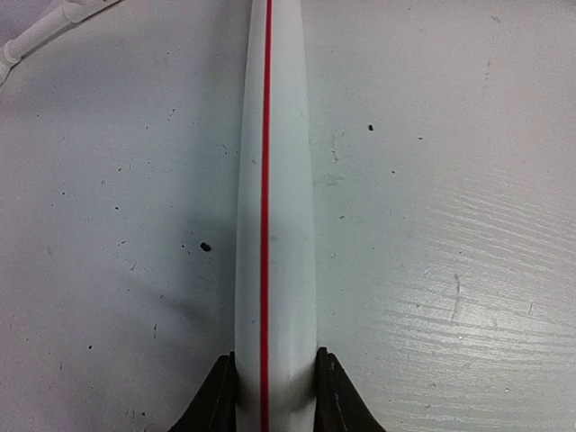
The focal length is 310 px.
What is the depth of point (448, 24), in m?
0.125
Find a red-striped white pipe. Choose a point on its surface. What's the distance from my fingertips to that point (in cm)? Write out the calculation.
Where the fingertips would meet: pixel (281, 365), depth ~ 9.4 cm
Red-striped white pipe: pixel (274, 350), depth ~ 8.7 cm
Forward = object depth - fingertip depth = 8.7 - 9.4 = -0.7 cm
Right of the fingertips ~ -0.2 cm
Down from the fingertips ~ -0.9 cm
Straight-line distance = sqrt(forward**2 + right**2 + down**2) = sqrt((-0.7)**2 + (-0.2)**2 + (-0.9)**2) = 1.2 cm
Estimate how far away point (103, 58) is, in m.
0.189
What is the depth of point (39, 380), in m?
0.120
